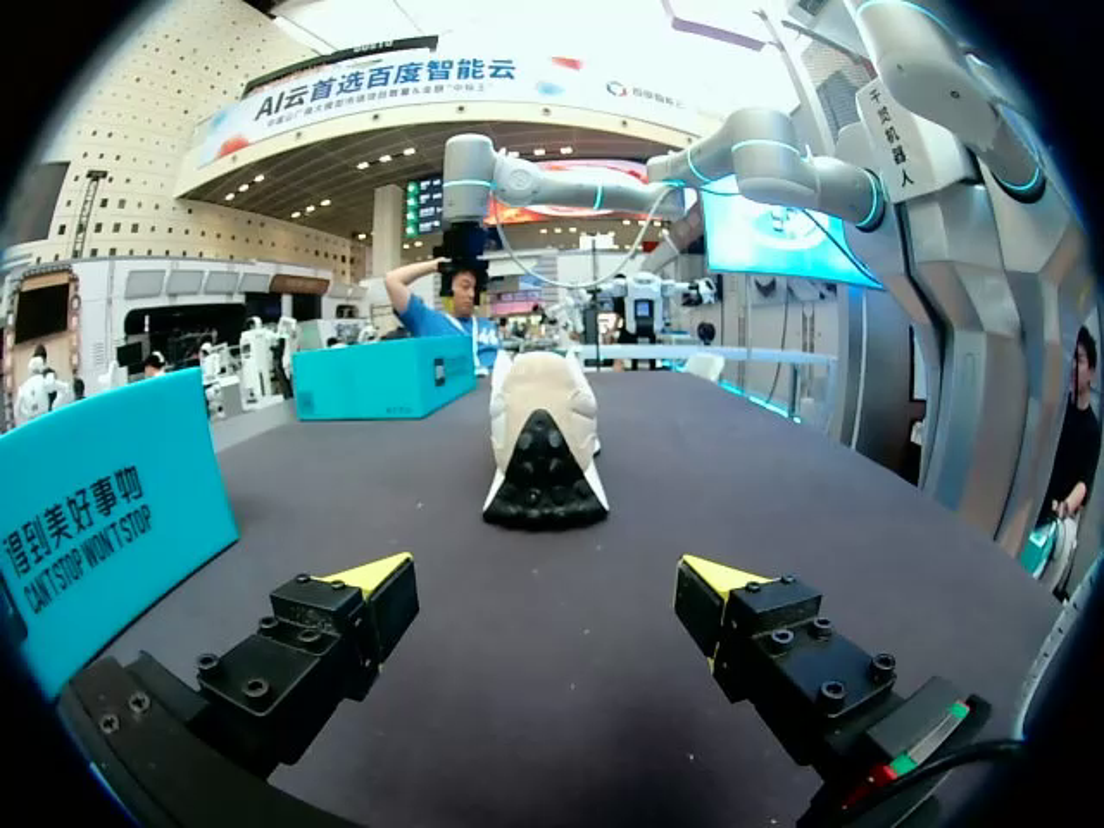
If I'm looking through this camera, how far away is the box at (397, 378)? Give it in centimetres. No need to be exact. The camera is 59 cm from the box at (397, 378).
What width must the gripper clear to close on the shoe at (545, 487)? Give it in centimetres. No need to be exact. My estimate is 7 cm.
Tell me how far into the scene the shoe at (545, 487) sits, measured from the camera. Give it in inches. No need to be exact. About 10 in.
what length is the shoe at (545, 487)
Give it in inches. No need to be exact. Estimated 5 in.
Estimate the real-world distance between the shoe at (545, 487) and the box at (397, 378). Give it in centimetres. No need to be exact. Looks like 45 cm.
